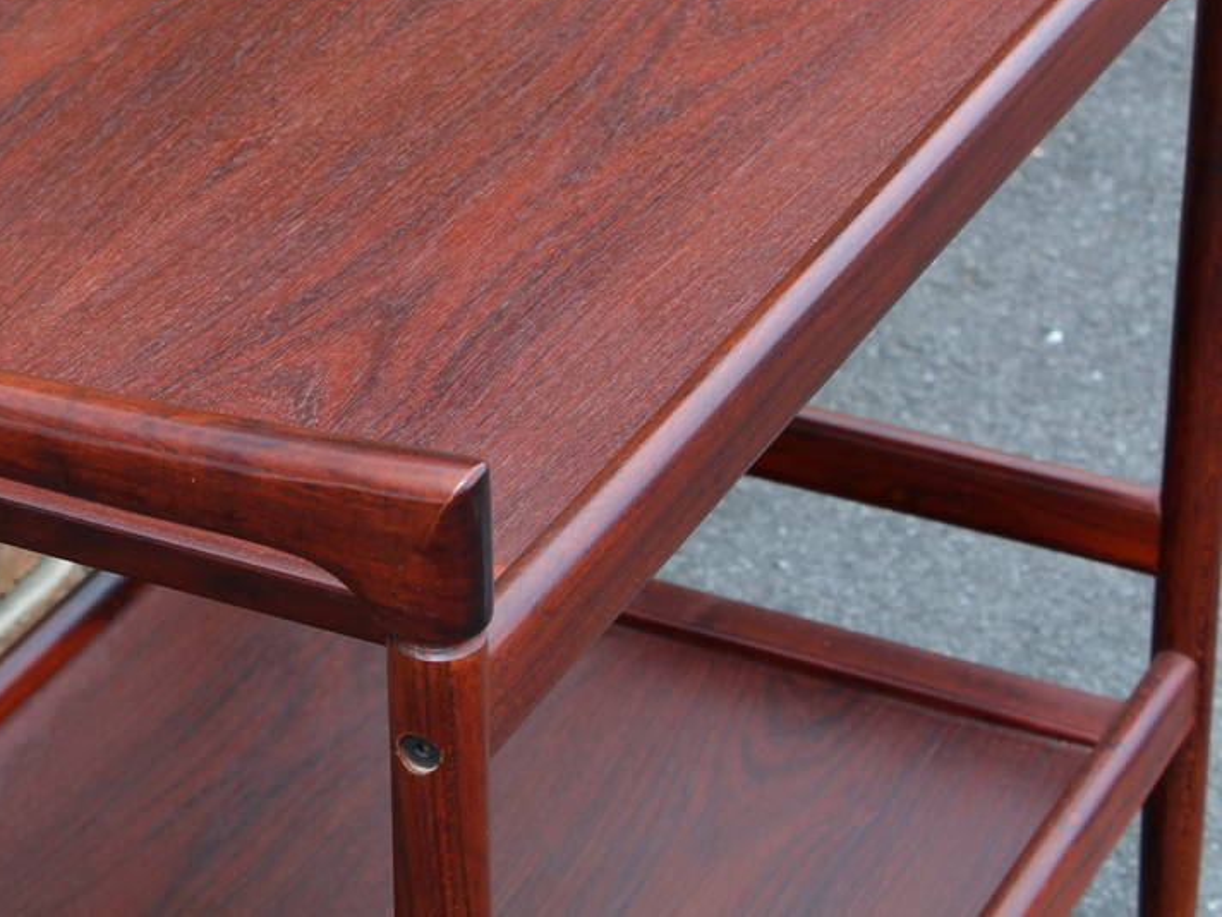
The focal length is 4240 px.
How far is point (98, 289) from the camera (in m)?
1.396
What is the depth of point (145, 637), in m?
1.862
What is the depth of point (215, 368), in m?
1.349
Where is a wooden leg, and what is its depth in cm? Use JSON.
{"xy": [440, 782], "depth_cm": 121.0}
